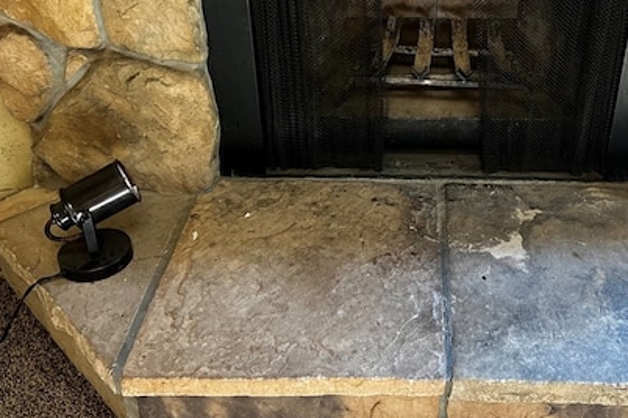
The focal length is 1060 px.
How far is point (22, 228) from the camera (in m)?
2.33
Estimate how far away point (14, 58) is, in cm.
227.8
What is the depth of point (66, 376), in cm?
223.6
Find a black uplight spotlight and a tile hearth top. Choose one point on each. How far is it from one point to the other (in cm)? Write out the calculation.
Black uplight spotlight: at (86, 216), depth ≈ 216.5 cm
Tile hearth top: at (441, 311), depth ≈ 214.5 cm
Difference across the image ≈ 75.0 cm
Depth difference = 216.5 - 214.5 = 2.0 cm
Total distance = sqrt(difference across the image^2 + depth difference^2) = sqrt(75.0^2 + 2.0^2) = 75.0 cm
